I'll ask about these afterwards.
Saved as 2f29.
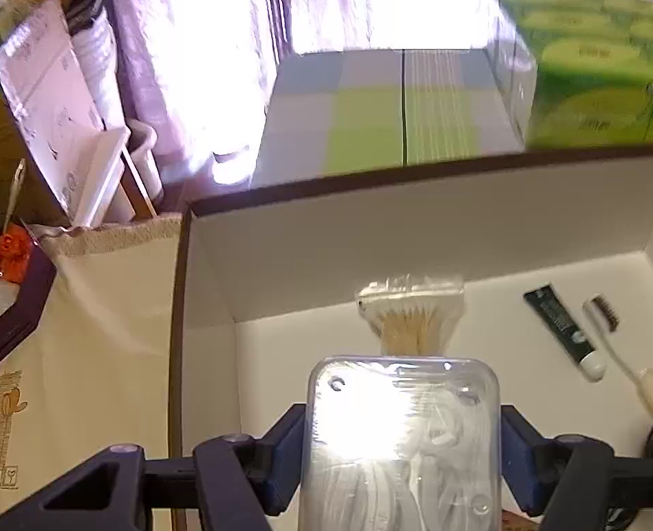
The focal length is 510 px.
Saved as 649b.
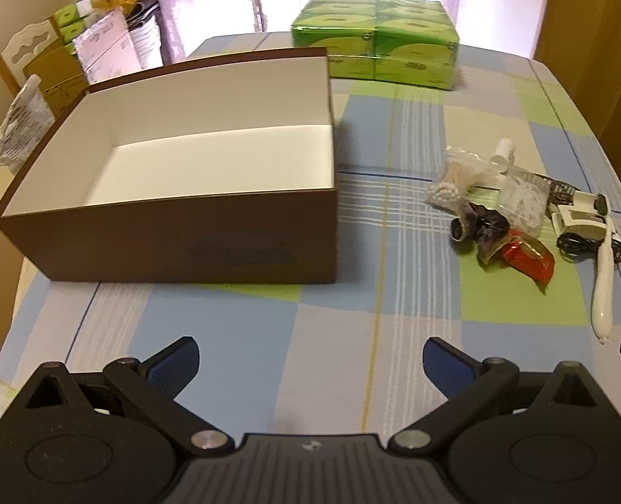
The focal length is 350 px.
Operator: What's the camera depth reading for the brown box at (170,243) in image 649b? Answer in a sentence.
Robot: The brown box at (170,243) in image 649b sits about 26.6 cm away.
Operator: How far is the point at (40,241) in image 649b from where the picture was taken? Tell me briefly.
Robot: About 26.6 cm from the camera.
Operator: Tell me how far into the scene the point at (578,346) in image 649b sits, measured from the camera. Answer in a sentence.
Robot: I'd estimate 25.0 cm.
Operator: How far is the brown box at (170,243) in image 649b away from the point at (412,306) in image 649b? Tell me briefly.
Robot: Around 21.3 cm.
